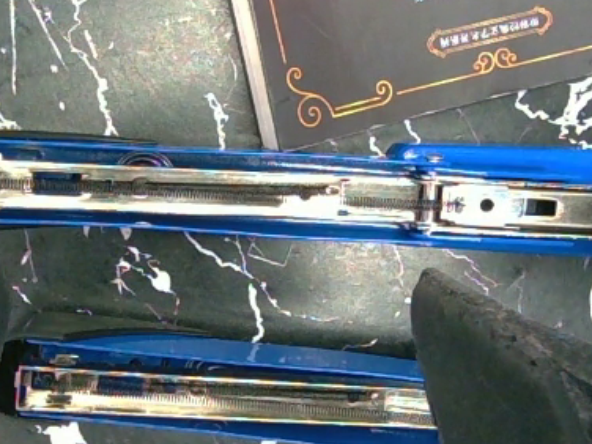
What's the distance from my viewpoint to the spot at (x=142, y=293)?
21 cm
I'm checking: the spot at (x=240, y=156) further than 46 cm from the camera?
no
Where along the depth axis is the spot at (x=62, y=224), counting from the camera?
20 cm
Can you see whether the spot at (x=514, y=340) or the spot at (x=570, y=186) is farther from the camera?
the spot at (x=570, y=186)
Estimate the camera's range to the spot at (x=558, y=312).
24 cm
Guess how far the spot at (x=312, y=299) is from the lens.
22 cm
Length of the straight line joining the spot at (x=62, y=224) and the spot at (x=312, y=299)?
8 cm
